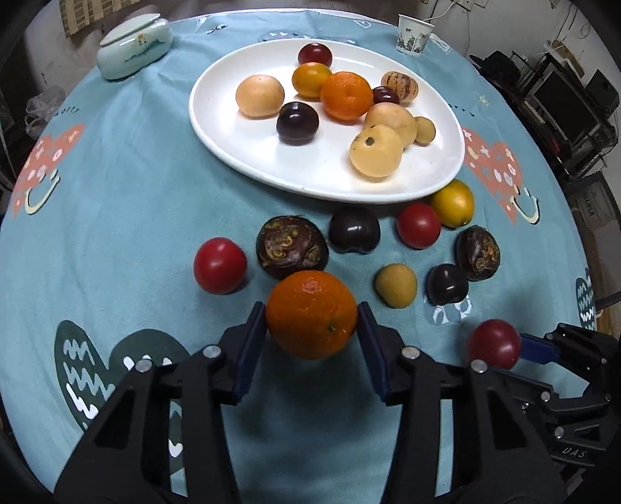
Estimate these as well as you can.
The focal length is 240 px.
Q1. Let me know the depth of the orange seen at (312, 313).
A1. roughly 10.1cm

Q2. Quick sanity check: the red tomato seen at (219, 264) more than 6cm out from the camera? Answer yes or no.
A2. yes

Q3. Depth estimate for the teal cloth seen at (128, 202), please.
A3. roughly 14.1cm

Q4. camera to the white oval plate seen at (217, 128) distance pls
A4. roughly 16.0cm

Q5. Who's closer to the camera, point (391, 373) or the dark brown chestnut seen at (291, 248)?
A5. point (391, 373)

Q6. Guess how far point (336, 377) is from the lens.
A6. roughly 12.2cm

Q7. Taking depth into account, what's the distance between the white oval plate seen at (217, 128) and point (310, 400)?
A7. roughly 19.8cm

